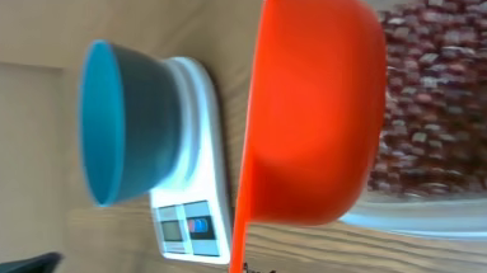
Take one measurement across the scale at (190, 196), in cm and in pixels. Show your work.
Real span ≈ 21.2 cm
Edge pixels: (174, 57), (196, 260)
Span in pixels = sqrt((196 - 174)^2 + (260 - 57)^2) = 204 px
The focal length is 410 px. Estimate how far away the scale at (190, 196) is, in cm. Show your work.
Distance = focal length * real span / span in pixels = 410 * 21.2 / 204 = 42.6 cm
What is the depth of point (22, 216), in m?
1.048
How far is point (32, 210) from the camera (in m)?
1.063
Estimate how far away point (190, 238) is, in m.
0.439
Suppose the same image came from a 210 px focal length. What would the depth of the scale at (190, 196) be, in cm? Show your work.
Distance = focal length * real span / span in pixels = 210 * 21.2 / 204 = 21.8 cm
